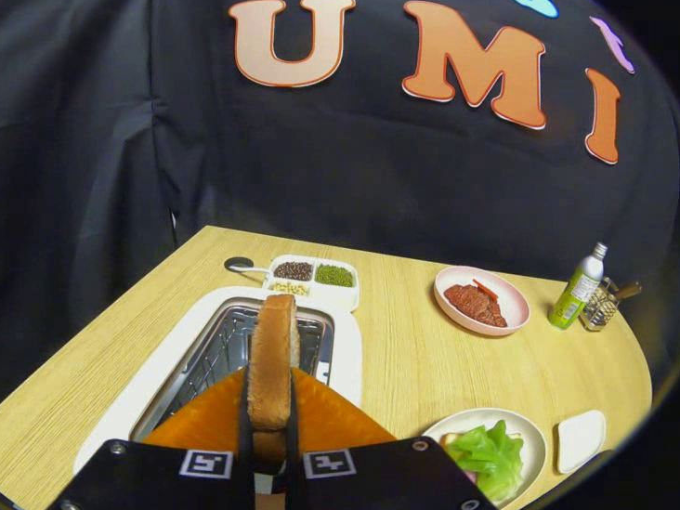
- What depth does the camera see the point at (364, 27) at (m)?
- 0.508 meters
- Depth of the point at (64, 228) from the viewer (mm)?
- 495 millimeters
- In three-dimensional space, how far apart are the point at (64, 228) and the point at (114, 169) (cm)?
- 21.9 centimeters
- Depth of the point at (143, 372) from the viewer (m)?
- 0.127 meters
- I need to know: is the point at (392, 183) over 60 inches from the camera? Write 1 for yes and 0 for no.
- 0
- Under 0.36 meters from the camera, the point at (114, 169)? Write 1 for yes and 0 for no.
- 0
